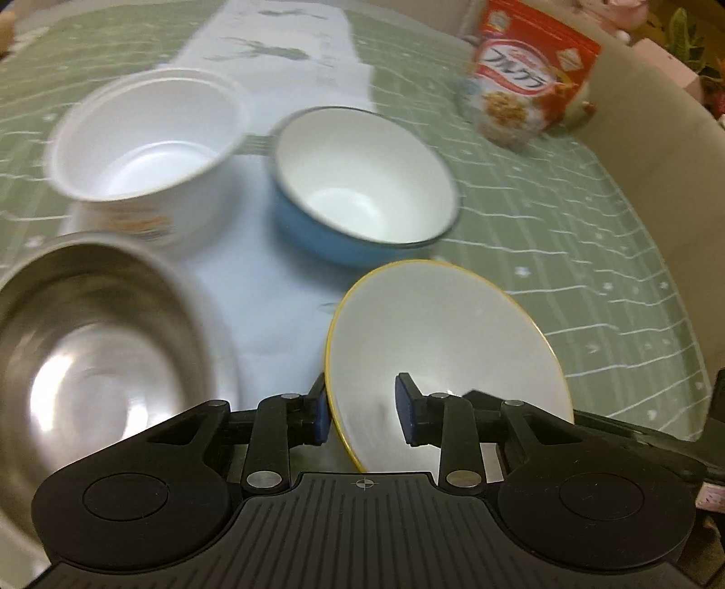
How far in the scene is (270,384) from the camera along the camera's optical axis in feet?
0.619

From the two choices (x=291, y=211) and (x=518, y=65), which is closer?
(x=291, y=211)

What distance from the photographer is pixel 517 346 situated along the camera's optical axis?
0.194m

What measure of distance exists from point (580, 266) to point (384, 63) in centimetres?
47.4

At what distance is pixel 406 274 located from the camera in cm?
18.2

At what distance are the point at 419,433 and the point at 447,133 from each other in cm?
42.8

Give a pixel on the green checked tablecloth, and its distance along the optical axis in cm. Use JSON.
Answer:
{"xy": [567, 236], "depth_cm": 39.3}

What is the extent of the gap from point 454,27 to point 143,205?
2.197 meters

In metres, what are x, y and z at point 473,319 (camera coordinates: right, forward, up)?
(0.067, 0.198, -0.012)

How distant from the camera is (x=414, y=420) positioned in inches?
4.27

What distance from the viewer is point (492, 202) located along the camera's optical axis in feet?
1.193

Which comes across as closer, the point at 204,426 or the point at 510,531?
the point at 510,531

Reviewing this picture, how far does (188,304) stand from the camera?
0.480 feet

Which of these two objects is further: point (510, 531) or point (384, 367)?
point (384, 367)

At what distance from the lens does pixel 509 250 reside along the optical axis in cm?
32.8

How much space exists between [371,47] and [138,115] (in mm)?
531

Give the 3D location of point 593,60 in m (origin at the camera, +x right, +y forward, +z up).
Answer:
(0.331, 0.305, 0.343)

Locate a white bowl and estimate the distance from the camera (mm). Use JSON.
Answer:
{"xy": [145, 136], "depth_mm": 227}

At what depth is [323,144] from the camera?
25.1 cm

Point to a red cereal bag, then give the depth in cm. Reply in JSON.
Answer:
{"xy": [526, 77], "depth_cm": 40.6}

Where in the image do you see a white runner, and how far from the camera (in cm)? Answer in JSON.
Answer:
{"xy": [281, 50], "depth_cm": 42.3}

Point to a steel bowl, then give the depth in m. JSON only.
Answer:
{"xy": [91, 358], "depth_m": 0.155}
